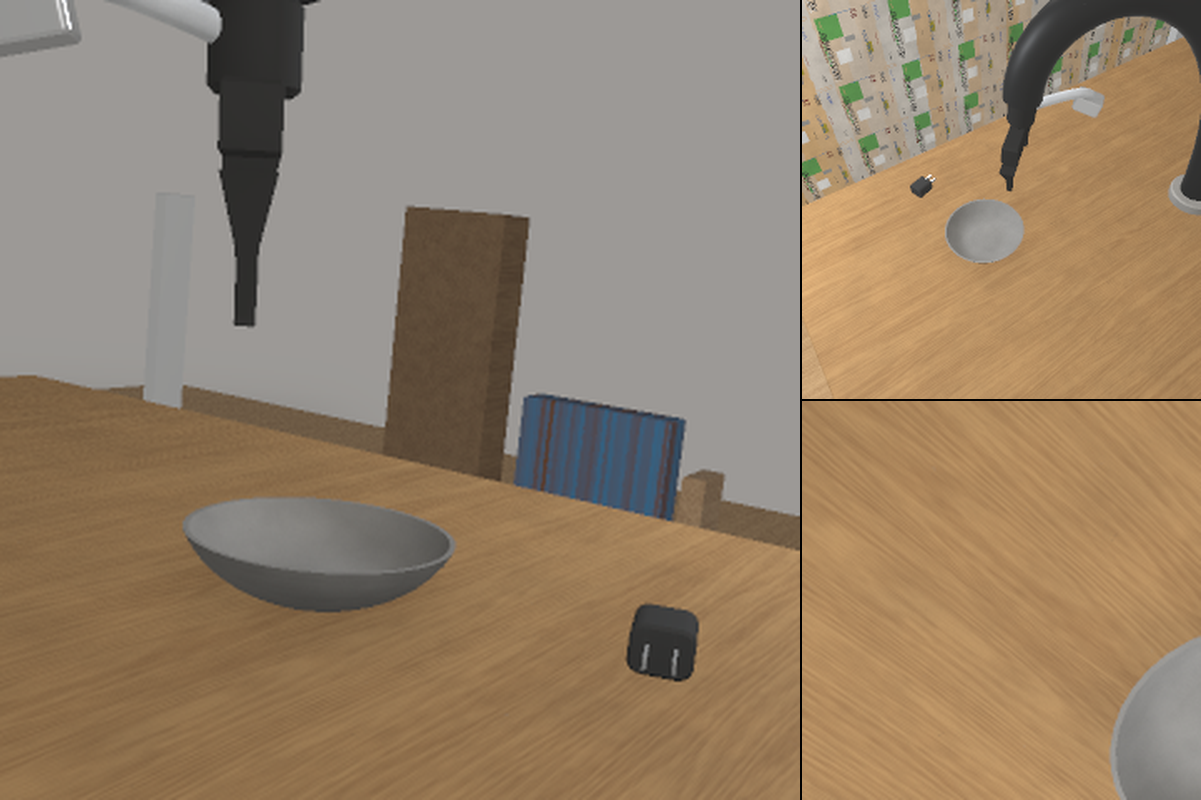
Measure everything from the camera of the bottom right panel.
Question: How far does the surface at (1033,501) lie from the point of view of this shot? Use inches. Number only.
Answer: 9.2

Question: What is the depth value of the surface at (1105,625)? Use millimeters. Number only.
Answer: 245

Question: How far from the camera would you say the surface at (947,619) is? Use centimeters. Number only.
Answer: 25.4

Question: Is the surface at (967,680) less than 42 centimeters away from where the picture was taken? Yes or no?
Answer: yes

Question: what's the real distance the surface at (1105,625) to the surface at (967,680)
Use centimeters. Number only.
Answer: 8.5

